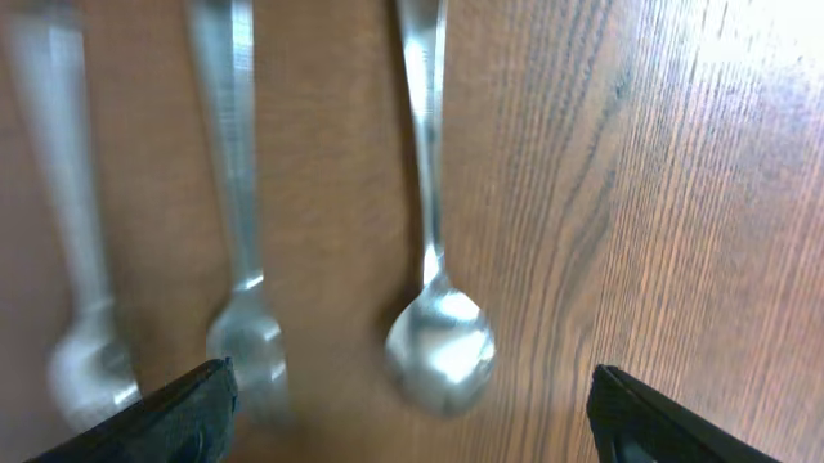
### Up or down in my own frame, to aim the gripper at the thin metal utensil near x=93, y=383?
down

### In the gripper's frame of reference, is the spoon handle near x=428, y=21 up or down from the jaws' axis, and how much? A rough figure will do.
up by 8 cm

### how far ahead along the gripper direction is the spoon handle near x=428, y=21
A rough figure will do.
about 9 cm

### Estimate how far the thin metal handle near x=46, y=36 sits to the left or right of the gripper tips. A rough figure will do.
left by 13 cm

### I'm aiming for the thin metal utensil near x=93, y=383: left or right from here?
left

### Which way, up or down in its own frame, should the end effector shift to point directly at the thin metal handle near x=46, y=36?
up

